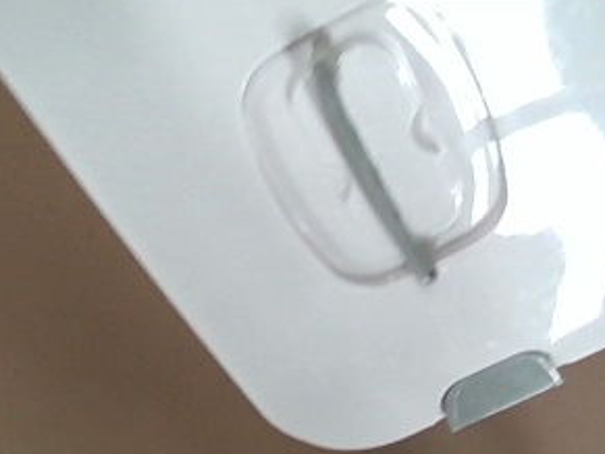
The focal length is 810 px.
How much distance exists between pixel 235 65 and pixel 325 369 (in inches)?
6.42

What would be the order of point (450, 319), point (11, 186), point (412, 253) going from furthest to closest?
point (11, 186) > point (450, 319) > point (412, 253)

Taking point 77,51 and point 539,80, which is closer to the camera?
point 77,51

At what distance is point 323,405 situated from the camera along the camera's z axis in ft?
1.39

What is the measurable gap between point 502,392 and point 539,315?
0.05 metres

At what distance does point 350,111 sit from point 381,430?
0.18 meters

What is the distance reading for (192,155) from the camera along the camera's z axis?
35.1 centimetres

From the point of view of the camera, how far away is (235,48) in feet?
1.08

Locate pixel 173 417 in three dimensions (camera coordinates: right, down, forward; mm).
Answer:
(-100, 148, 616)

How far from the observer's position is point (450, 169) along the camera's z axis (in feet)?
1.20

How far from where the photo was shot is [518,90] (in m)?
0.35

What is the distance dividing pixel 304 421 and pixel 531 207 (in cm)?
16.4

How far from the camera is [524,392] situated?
1.381ft

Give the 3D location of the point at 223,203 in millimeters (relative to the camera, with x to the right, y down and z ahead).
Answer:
(-35, -10, 363)

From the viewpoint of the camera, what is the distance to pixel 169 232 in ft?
1.21

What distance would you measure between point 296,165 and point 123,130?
7.5cm

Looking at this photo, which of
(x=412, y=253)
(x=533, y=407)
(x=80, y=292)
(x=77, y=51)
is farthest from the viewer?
(x=533, y=407)

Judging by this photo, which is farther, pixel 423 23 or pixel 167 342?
pixel 167 342

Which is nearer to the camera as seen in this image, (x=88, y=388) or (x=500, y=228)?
(x=500, y=228)

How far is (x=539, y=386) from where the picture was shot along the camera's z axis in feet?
1.38

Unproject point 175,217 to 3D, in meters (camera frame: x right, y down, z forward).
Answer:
(-0.057, -0.003, 0.365)

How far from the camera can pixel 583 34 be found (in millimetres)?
338

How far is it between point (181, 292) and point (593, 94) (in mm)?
204
